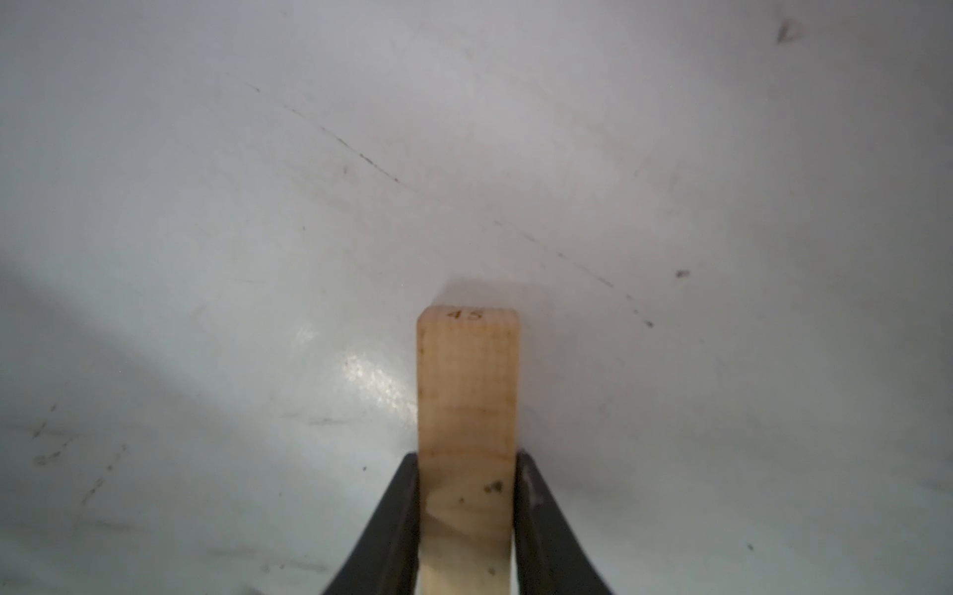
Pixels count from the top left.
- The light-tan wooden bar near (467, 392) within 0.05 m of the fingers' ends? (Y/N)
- Y
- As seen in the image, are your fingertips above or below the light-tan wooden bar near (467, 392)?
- below
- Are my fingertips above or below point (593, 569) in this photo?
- above
